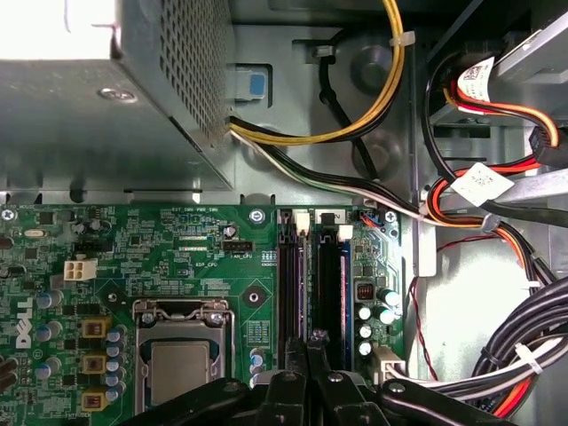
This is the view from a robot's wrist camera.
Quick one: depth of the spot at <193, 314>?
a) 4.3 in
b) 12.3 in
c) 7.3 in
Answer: c) 7.3 in
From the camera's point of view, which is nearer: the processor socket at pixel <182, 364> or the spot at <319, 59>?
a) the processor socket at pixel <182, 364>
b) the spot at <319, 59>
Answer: a) the processor socket at pixel <182, 364>
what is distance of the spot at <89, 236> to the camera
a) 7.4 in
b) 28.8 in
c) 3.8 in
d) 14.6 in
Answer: a) 7.4 in
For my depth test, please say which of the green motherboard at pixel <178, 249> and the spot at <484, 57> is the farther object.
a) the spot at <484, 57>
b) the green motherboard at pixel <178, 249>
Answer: b) the green motherboard at pixel <178, 249>
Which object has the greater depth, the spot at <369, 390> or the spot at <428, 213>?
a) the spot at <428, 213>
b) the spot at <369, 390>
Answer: a) the spot at <428, 213>
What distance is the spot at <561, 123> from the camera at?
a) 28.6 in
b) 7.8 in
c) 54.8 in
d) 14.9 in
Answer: b) 7.8 in
